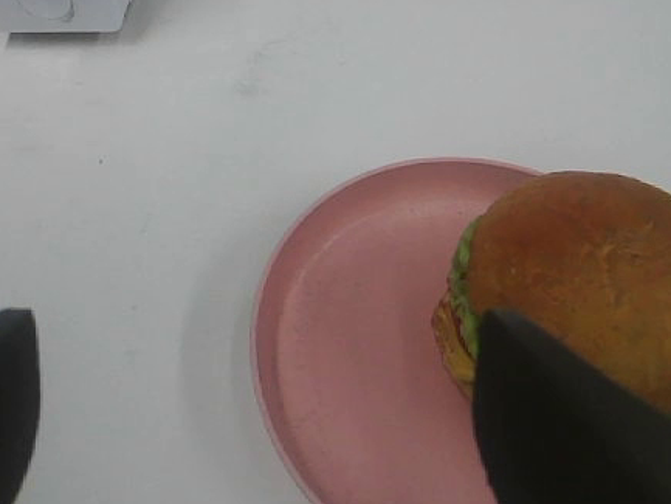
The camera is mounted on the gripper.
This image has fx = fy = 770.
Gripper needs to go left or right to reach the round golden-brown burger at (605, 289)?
right
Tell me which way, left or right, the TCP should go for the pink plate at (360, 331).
right
